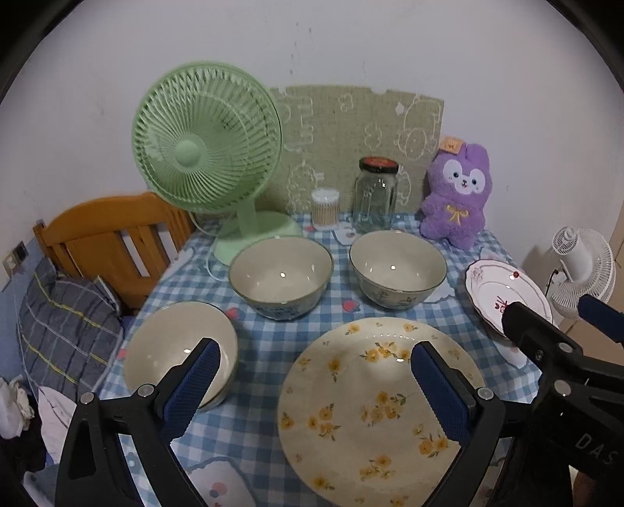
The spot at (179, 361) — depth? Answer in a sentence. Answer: The estimated depth of the spot at (179, 361) from the camera is 0.227 meters.
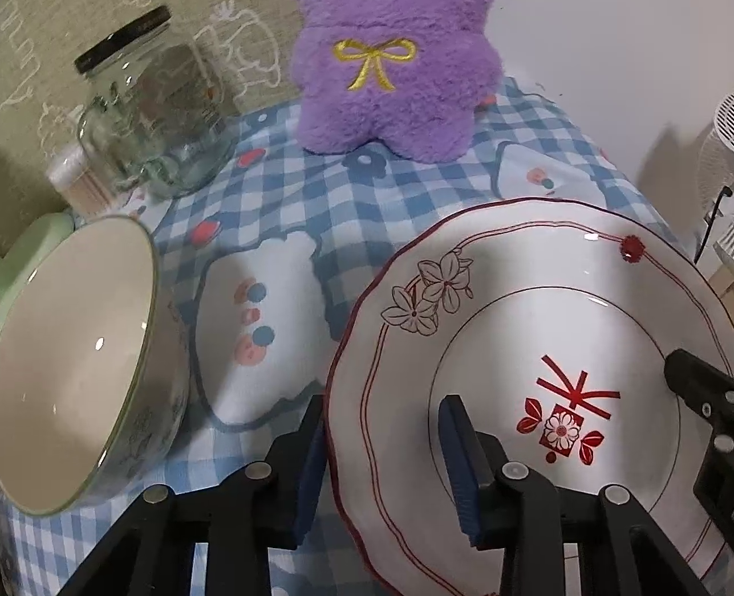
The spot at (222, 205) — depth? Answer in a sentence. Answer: The estimated depth of the spot at (222, 205) from the camera is 0.215 meters.
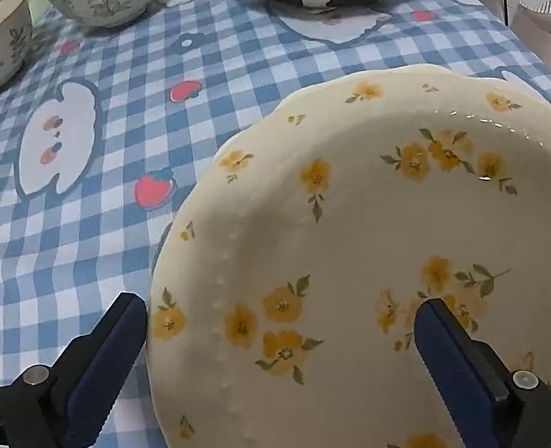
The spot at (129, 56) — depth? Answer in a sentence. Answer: The estimated depth of the spot at (129, 56) from the camera is 0.268 meters.
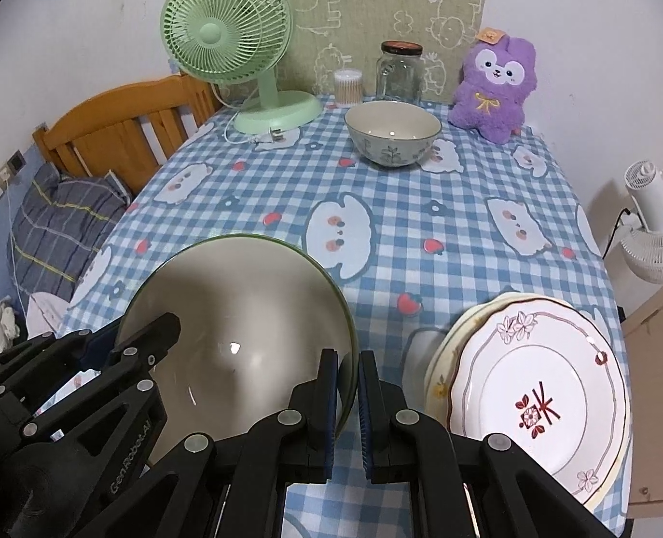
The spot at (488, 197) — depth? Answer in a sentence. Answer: The estimated depth of the spot at (488, 197) from the camera is 0.353 meters.
